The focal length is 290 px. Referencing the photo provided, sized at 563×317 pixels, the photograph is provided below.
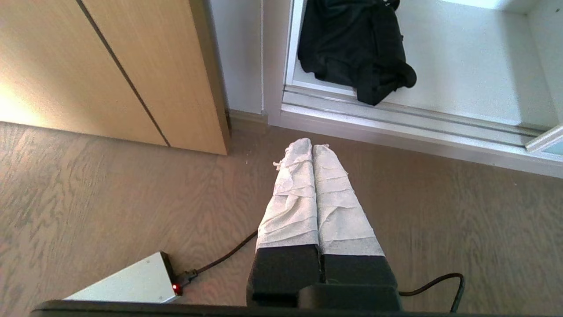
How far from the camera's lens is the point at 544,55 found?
88.9 centimetres

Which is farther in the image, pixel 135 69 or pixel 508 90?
pixel 508 90

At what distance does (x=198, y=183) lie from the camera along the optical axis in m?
0.750

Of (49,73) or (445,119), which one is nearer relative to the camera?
(49,73)

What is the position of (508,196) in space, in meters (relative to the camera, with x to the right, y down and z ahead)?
(0.641, 0.100, 0.799)

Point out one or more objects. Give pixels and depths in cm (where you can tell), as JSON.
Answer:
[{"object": "black cable", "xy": [224, 256]}, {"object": "wooden floor", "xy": [110, 206], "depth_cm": 71.2}, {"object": "silver box", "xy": [131, 282], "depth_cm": 59.3}]

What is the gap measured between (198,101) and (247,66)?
0.140 m

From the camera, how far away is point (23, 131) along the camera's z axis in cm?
77.9

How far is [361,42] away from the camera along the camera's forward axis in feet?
2.527

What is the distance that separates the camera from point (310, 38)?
2.473ft

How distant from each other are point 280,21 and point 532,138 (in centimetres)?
77.6

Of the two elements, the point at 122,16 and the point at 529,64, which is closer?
the point at 122,16

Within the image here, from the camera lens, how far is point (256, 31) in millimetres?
538

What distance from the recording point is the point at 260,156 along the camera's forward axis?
0.795 metres

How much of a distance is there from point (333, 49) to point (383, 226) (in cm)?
47.6

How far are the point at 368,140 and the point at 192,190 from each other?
0.511 m

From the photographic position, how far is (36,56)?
19.82 inches

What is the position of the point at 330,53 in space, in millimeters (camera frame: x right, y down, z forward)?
(124, -277, 733)
